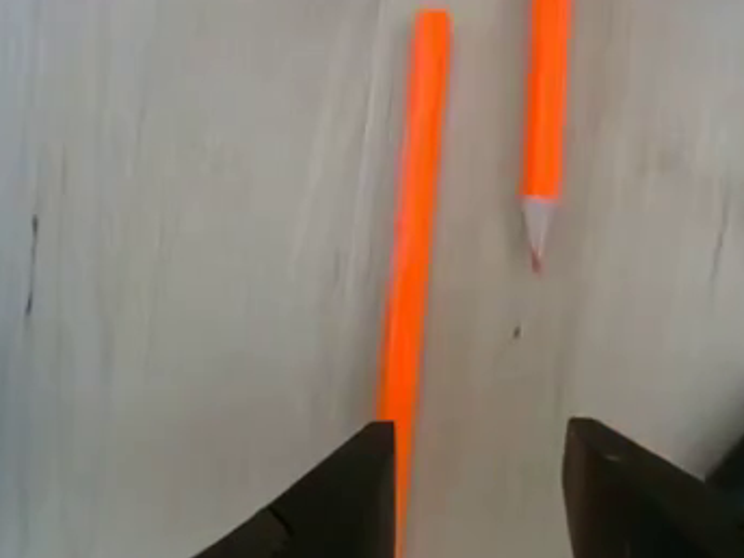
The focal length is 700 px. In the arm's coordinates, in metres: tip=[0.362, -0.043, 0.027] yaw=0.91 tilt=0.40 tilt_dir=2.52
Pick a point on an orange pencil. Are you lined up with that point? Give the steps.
Orange pencil: at (401, 357)
Spot straight below the gripper: (454, 435)
Gap right in the picture ≈ -0.011 m
Gap up in the picture ≈ 0.016 m
Picture right, in the arm's axes = (cos(yaw), sin(yaw)) = (cos(0.91), sin(0.91)) = (0.614, 0.790)
Picture up, in the arm's axes = (-sin(yaw), cos(yaw)) = (-0.790, 0.614)
Move = gap right · picture right + gap up · picture up = -0.011 · (0.614, 0.790) + 0.016 · (-0.790, 0.614) = (-0.019, 0.001) m
Target = tip + move = (0.362, -0.043) + (-0.019, 0.001) = (0.343, -0.042) m
Length of the move = √((-0.019)² + 0.001²) = 0.019 m
Lined up (within 0.02 m)? 0.019 < 0.02, so yes
